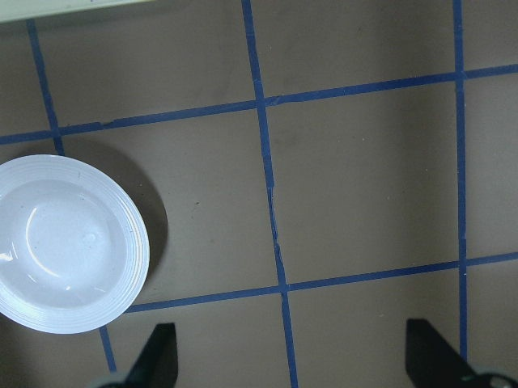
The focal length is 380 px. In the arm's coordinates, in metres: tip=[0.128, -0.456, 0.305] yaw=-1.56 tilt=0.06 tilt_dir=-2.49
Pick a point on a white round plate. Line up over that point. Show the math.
White round plate: pixel (74, 246)
Spot straight below the gripper: (262, 201)
Error right in the picture ≈ -0.236 m
Error up in the picture ≈ -0.049 m
Picture right, in the arm's axes = (cos(yaw), sin(yaw)) = (cos(-1.56), sin(-1.56)) = (0.011, -1.000)
Picture up, in the arm's axes = (-sin(yaw), cos(yaw)) = (1.000, 0.011)
Move = error right × picture right + error up × picture up = -0.236 × (0.011, -1.000) + (-0.049) × (1.000, 0.011) = (-0.052, 0.235) m
Goal = tip + move = (0.128, -0.456) + (-0.052, 0.235) = (0.076, -0.221) m
Distance to move = √((-0.052)² + 0.235²) = 0.241 m
Lined up before the move (within 0.02 m)? 0.241 ≥ 0.02, so no
